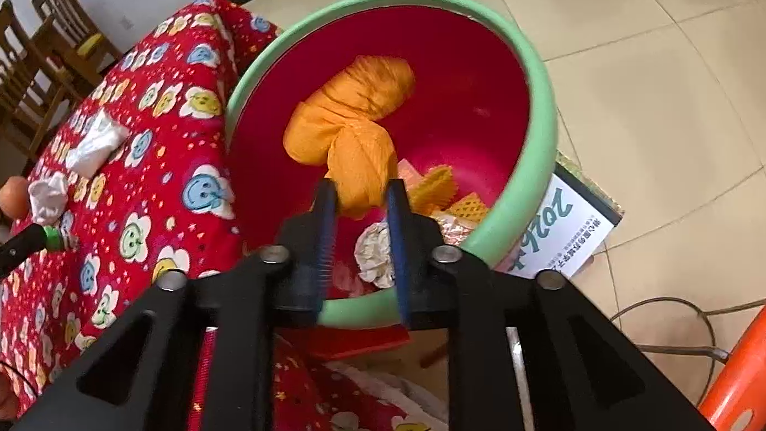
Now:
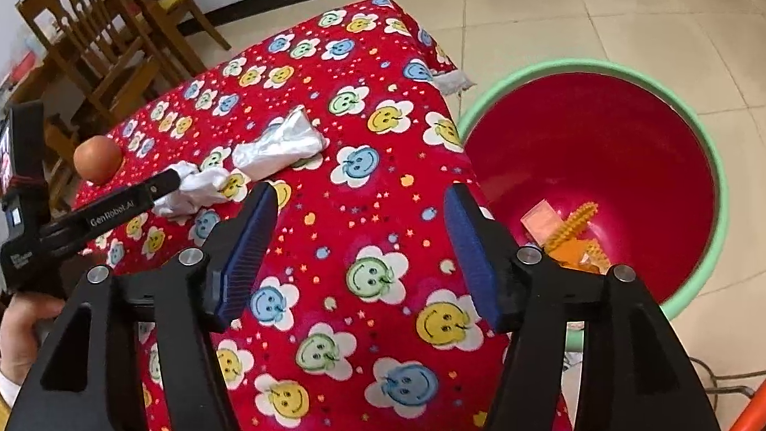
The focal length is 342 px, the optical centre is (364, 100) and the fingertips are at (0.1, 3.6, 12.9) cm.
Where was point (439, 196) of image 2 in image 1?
[175, 160]
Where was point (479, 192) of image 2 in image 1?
[210, 153]
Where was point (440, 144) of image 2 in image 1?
[189, 114]
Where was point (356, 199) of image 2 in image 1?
[133, 176]
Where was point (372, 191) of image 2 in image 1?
[142, 166]
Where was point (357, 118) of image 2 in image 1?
[150, 109]
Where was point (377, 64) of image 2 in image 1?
[175, 57]
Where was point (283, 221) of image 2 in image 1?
[98, 206]
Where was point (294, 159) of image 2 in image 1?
[105, 153]
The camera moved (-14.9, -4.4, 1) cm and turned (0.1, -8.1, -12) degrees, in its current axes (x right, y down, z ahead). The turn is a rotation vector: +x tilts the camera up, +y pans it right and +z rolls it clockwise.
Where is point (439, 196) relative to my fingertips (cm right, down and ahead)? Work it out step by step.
In image 1: (175, 160)
Lens distortion: too large to triangulate
Depth by eye: about 20.6 cm
Right of the camera: about 4.7 cm
Down from the camera: about 6.0 cm
Offset = (right, down, depth) - fingertips = (4.7, 6.0, 20.6) - (0.1, 3.6, 12.9) = (4.6, 2.4, 7.7) cm
Between the fingers? no
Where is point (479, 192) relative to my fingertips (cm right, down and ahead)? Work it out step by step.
In image 1: (210, 153)
Lens distortion: too large to triangulate
Depth by eye: about 20.4 cm
Right of the camera: about 7.4 cm
Down from the camera: about 5.9 cm
Offset = (right, down, depth) - fingertips = (7.4, 5.9, 20.4) - (0.1, 3.6, 12.9) = (7.3, 2.3, 7.5) cm
Between the fingers? no
